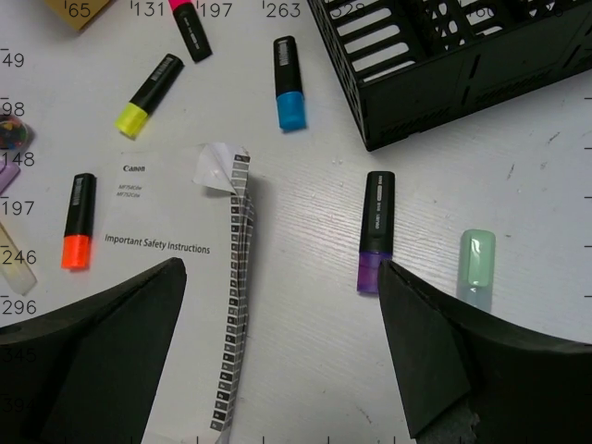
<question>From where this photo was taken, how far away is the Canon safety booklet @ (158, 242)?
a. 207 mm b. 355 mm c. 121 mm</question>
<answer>b. 355 mm</answer>
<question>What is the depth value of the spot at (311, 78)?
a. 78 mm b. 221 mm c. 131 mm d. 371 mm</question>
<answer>d. 371 mm</answer>
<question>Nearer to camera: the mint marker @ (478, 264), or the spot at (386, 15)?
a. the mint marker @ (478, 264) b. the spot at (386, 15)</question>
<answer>a. the mint marker @ (478, 264)</answer>
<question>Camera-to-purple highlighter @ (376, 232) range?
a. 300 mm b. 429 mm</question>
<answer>a. 300 mm</answer>
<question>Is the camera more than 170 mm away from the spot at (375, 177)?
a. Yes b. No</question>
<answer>a. Yes</answer>
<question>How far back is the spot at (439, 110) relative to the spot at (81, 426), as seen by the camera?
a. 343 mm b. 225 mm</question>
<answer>b. 225 mm</answer>
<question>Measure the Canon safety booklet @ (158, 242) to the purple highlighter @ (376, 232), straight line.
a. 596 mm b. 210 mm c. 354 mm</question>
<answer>b. 210 mm</answer>
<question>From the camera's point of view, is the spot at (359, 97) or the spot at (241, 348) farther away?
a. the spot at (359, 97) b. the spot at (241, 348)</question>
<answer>b. the spot at (241, 348)</answer>
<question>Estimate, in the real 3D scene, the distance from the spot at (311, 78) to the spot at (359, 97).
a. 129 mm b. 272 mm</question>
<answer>a. 129 mm</answer>
